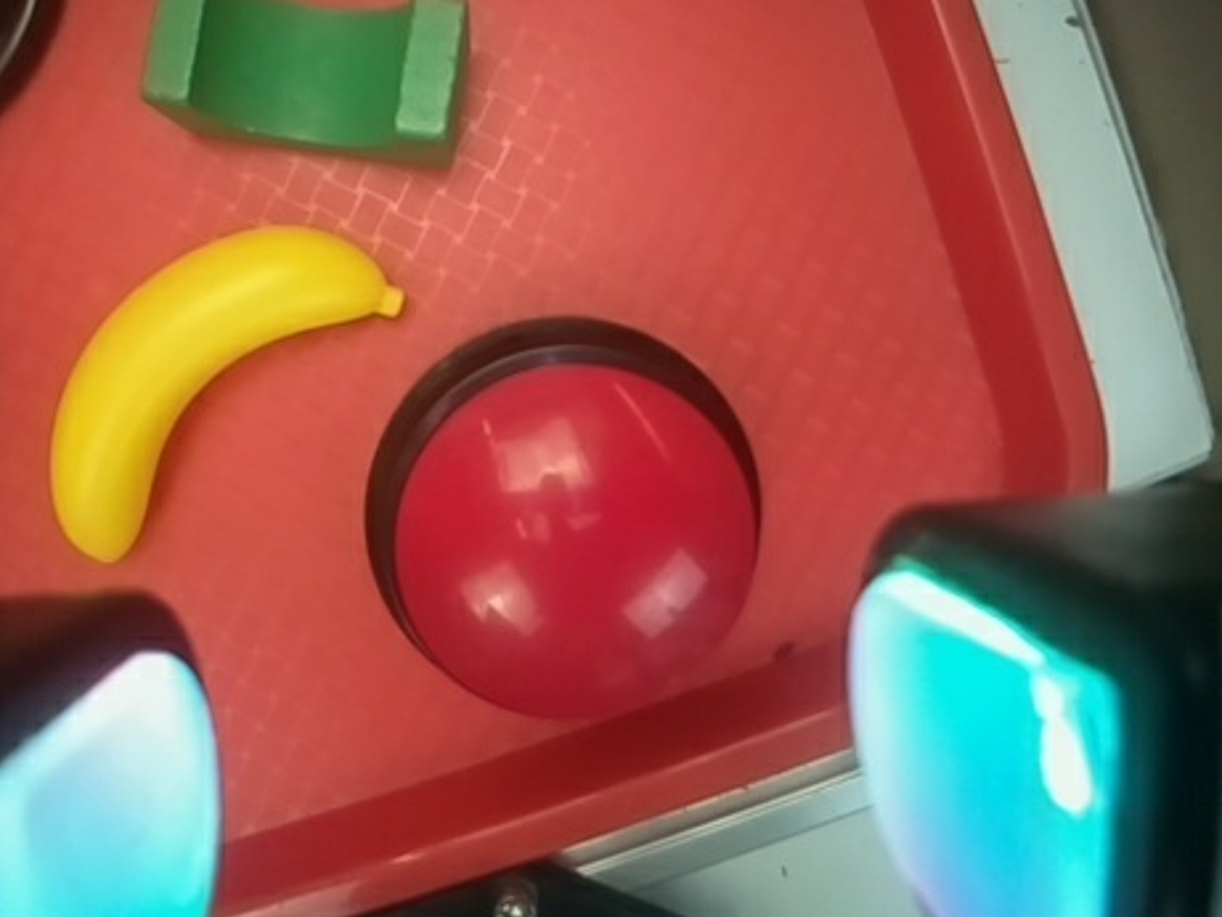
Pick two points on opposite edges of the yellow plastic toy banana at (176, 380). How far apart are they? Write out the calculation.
Actual span ≈ 8.0 cm
Edge pixels: (54, 489), (338, 238)
Apparent span = √((338 - 54)² + (489 - 238)²) = 379 px
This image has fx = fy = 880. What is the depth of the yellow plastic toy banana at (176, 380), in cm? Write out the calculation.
Distance = focal length × actual span / apparent span = 880 × 8.0 / 379 = 18.6 cm
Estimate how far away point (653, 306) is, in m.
0.205
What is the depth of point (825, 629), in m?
0.209
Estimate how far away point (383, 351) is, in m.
0.201
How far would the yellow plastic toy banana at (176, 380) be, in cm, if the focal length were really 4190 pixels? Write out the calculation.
Distance = focal length × actual span / apparent span = 4190 × 8.0 / 379 = 88.4 cm
